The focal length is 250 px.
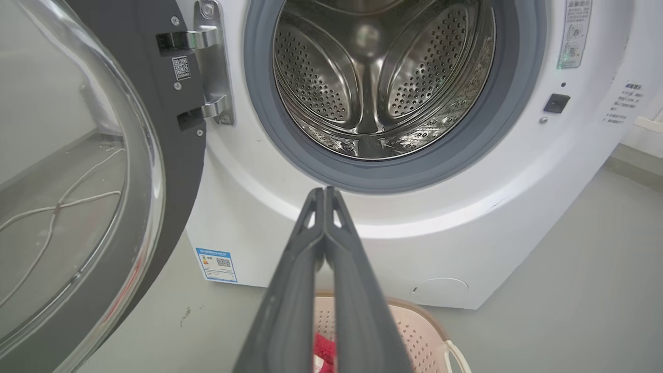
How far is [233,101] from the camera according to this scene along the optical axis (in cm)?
33.0

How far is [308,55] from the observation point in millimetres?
652

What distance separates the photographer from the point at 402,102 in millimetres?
706

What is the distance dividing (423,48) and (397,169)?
397 millimetres

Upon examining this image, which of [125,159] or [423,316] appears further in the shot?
[423,316]

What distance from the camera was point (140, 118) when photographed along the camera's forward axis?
15.8 centimetres

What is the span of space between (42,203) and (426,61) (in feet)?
2.395

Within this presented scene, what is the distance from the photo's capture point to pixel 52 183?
18.9 centimetres

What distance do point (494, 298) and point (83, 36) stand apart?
2.714 ft

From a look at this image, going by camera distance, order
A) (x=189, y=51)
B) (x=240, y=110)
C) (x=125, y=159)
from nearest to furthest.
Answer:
(x=125, y=159) → (x=189, y=51) → (x=240, y=110)

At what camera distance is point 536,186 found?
0.351 meters

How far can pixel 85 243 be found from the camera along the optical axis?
22.3 cm

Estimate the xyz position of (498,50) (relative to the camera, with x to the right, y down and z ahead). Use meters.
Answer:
(0.216, -0.168, 0.320)

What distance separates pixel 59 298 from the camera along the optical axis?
0.206 meters

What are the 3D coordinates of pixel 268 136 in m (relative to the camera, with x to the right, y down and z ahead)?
(-0.086, -0.062, 0.359)

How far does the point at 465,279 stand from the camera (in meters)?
0.494

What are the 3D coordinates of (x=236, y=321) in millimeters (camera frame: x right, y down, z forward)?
(-194, 293, 528)

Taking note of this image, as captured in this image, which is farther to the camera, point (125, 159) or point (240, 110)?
point (240, 110)

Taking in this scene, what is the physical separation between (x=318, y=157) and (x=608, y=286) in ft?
2.882

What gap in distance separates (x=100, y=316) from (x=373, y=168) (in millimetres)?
364

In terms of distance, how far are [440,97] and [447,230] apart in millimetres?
420

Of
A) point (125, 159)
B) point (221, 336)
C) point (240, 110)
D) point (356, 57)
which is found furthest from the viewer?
point (356, 57)

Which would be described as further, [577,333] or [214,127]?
[577,333]
